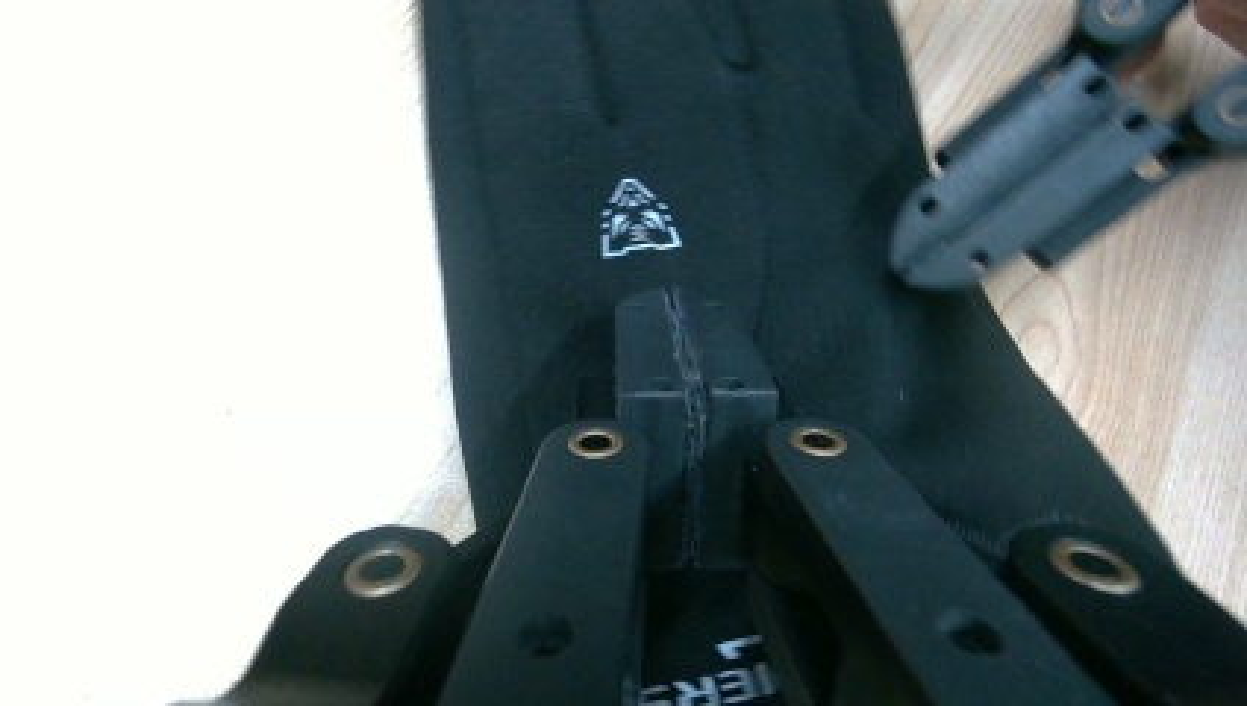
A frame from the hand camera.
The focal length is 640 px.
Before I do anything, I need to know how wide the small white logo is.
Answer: 1.3 centimeters
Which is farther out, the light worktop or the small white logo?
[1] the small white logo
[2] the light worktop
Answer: 2
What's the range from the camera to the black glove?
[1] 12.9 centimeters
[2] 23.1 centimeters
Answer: 1
